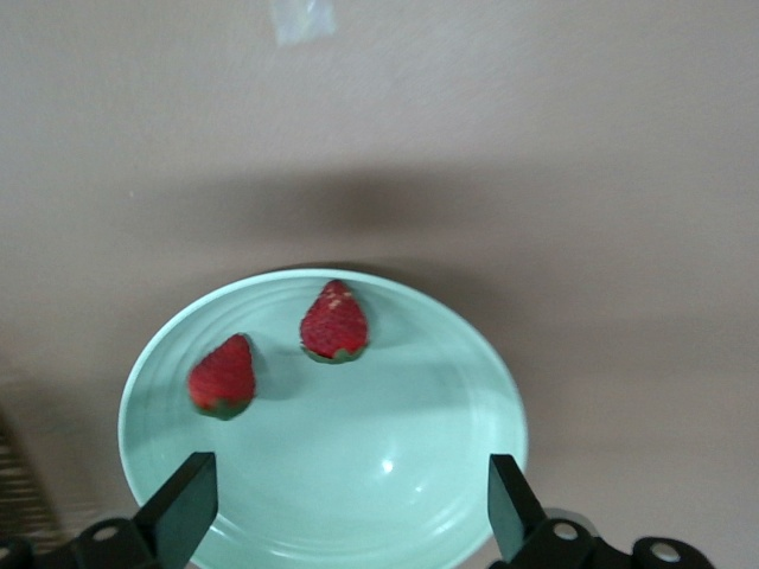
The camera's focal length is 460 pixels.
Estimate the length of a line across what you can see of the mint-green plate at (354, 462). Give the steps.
Physical span ≈ 19.2 cm
Edges: (119, 419), (524, 419)
Span in the image = 524 - 119 = 405 px
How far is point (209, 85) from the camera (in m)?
0.19
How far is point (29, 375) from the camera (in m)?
0.24
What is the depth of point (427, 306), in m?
0.20
